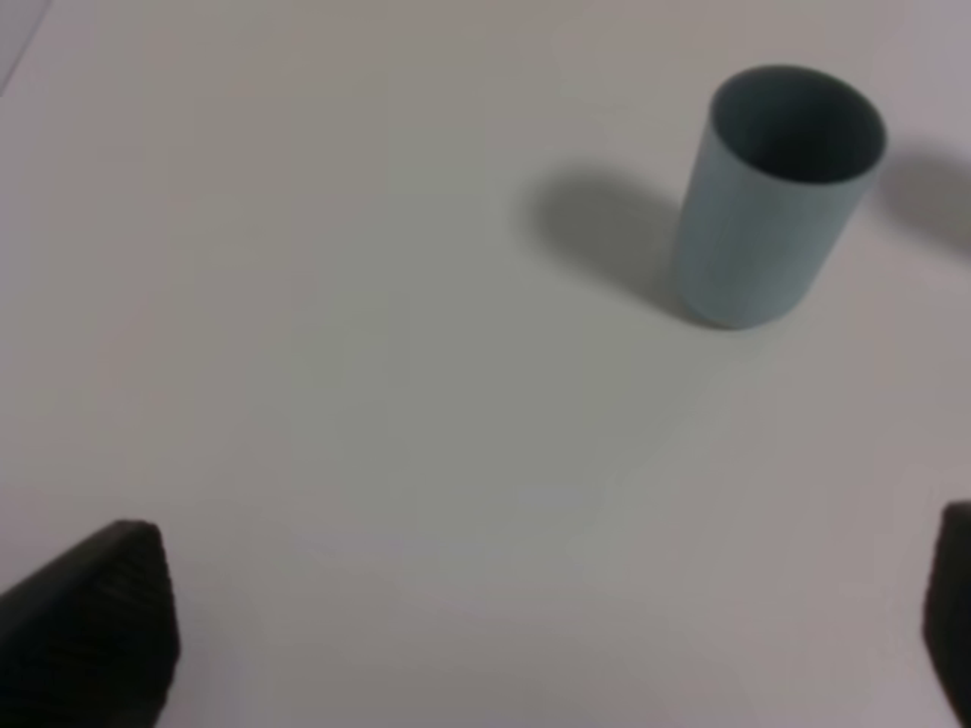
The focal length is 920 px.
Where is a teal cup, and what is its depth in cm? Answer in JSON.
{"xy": [777, 193], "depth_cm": 32.0}
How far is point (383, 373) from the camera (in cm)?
36.3
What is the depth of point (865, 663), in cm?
29.8
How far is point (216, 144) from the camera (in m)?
0.440
